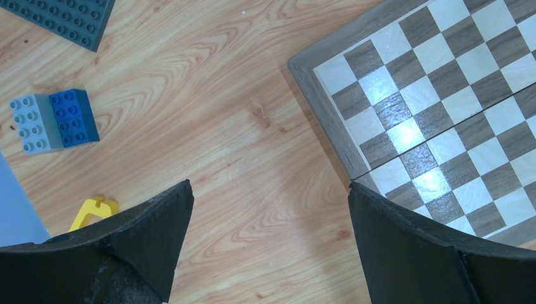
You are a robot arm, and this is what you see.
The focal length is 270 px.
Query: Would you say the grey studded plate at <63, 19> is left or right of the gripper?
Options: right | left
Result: left
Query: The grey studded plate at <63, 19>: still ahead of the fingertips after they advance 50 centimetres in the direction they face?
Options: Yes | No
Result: No
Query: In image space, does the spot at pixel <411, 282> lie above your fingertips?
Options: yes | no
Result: no
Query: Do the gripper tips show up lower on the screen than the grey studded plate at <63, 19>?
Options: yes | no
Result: yes
